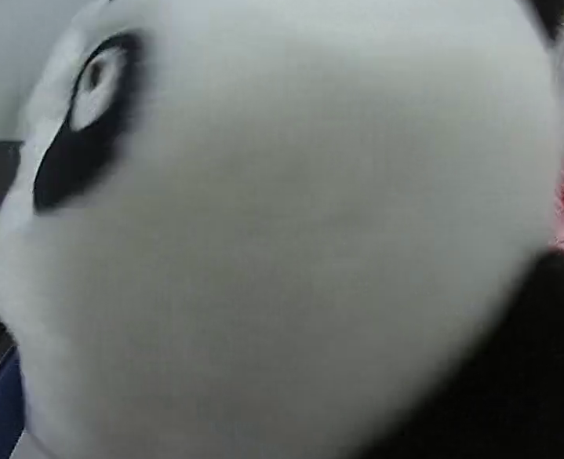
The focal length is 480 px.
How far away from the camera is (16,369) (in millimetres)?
88

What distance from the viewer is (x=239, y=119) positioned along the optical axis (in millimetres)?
67

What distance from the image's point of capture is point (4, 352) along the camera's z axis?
89mm

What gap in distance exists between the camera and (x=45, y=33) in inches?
12.07

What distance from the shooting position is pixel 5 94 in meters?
0.293
